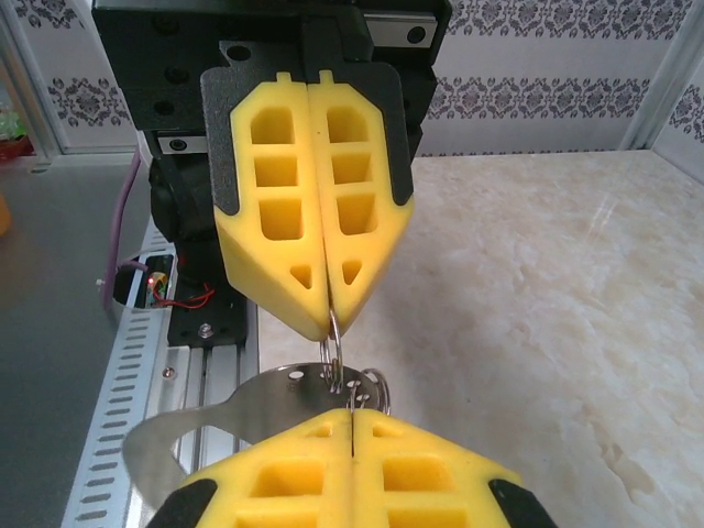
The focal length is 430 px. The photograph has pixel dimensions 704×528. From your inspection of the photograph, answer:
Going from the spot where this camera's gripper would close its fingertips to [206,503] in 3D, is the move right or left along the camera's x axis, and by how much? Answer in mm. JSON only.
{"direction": "left", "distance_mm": 21}

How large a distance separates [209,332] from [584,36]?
28.71 inches

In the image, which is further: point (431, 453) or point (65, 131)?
point (65, 131)

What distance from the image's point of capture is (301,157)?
107 millimetres

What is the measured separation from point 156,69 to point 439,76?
0.654 m

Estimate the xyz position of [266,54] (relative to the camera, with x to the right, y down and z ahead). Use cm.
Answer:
(-2.2, -5.6, 11.3)

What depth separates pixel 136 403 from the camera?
351mm

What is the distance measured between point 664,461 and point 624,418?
3.9 centimetres

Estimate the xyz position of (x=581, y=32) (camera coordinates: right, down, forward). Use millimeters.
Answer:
(367, -378, 685)

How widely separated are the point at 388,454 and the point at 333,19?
109 millimetres

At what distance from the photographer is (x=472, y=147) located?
786mm

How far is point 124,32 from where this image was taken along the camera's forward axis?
0.362 feet

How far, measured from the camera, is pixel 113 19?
107 millimetres

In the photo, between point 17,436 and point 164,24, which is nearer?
point 164,24

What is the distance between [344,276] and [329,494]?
56 mm

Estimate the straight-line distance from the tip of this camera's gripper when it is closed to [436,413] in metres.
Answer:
0.288

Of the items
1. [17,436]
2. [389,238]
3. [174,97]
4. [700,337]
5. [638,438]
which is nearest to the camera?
[389,238]

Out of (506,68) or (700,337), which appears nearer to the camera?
(700,337)

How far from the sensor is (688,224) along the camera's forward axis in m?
0.596

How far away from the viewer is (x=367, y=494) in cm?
6.1

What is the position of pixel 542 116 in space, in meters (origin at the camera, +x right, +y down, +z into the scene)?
(0.343, -0.274, 0.772)

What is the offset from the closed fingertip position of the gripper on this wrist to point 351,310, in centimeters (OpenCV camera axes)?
(-0.1, -2.5, 1.2)

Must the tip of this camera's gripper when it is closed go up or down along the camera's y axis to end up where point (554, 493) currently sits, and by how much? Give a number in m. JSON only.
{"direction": "down", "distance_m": 0.130}

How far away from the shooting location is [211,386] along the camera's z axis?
368 millimetres

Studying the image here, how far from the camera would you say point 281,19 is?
11.6 centimetres

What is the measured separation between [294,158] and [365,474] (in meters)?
0.074

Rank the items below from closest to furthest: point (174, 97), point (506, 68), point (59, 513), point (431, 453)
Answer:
point (431, 453) < point (174, 97) < point (59, 513) < point (506, 68)
